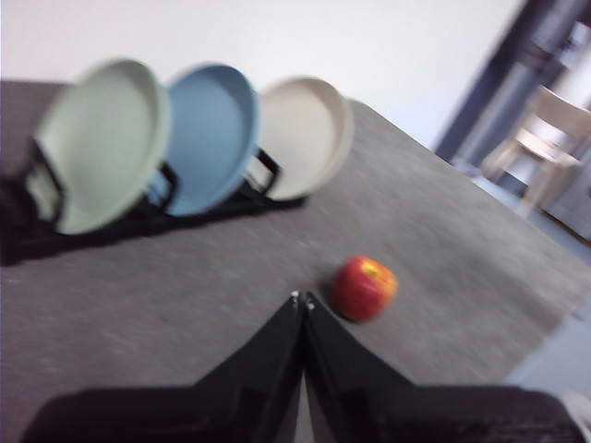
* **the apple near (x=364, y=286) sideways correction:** 71 mm to the right
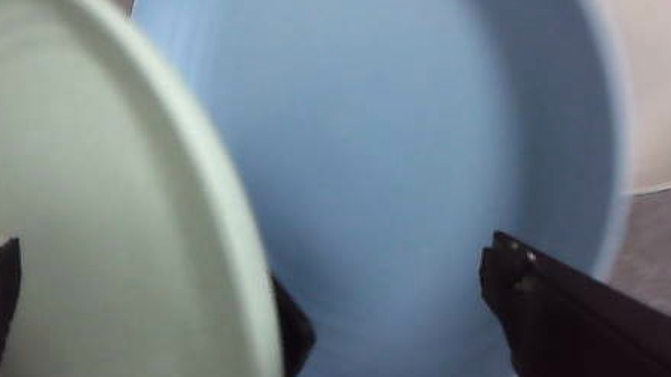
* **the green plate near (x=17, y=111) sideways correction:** 76 mm to the left
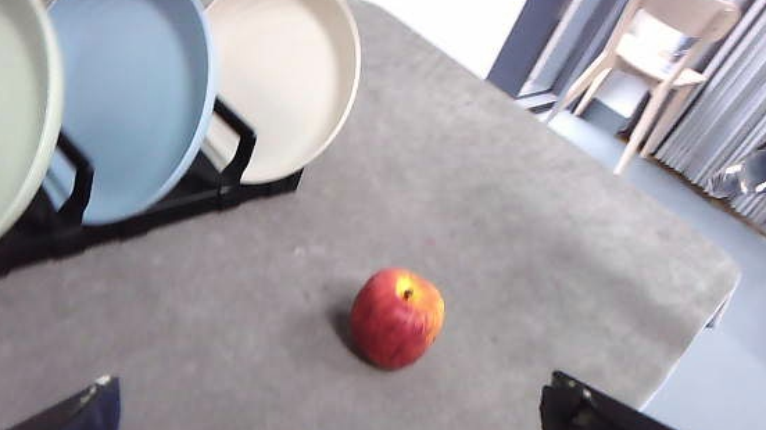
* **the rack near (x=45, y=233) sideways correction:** 214 mm to the left
